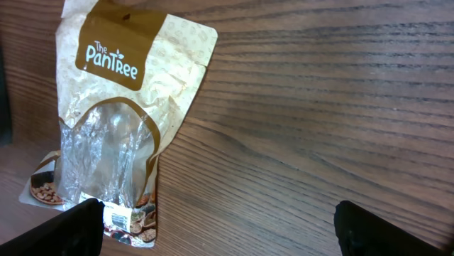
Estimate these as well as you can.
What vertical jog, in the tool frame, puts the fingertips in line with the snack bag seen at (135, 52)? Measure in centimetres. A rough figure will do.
5 up
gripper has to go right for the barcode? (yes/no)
No
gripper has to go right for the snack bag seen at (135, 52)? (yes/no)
No
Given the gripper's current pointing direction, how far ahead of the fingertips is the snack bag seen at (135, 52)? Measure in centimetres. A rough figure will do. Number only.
11
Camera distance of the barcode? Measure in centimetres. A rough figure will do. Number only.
21
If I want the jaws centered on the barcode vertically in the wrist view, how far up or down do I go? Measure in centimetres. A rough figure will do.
10 down
